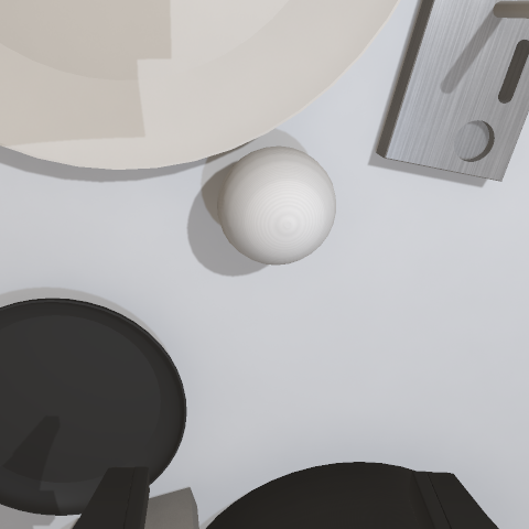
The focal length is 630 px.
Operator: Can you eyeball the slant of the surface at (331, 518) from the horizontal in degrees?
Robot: 87°
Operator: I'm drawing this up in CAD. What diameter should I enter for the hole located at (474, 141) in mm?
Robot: 20 mm
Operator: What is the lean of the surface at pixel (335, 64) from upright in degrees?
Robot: 60°
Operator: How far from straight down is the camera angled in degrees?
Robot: 24°
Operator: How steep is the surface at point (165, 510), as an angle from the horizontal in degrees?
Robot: 90°
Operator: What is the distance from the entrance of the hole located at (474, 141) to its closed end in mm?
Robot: 5 mm
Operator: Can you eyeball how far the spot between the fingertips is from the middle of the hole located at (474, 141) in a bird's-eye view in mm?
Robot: 132 mm
